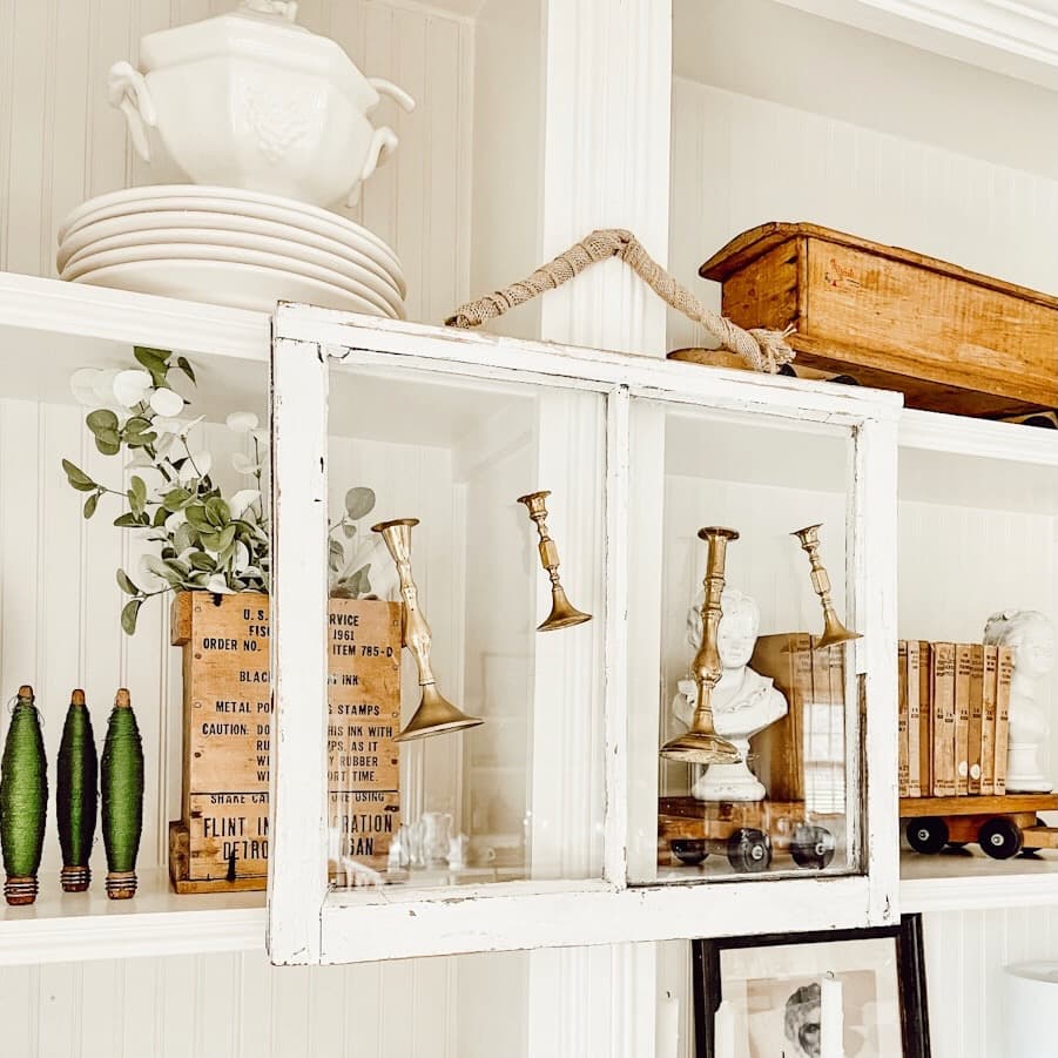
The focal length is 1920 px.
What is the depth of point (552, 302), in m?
1.74
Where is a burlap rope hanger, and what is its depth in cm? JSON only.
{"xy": [652, 275], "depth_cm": 174.8}
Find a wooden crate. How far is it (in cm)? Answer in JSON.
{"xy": [893, 317], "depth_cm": 195.5}
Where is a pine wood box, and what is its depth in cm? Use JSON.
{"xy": [244, 735], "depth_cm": 162.5}
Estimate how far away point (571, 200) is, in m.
1.75
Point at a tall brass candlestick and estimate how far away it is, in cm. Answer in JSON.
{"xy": [706, 667], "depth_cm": 171.9}
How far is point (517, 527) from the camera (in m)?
1.67
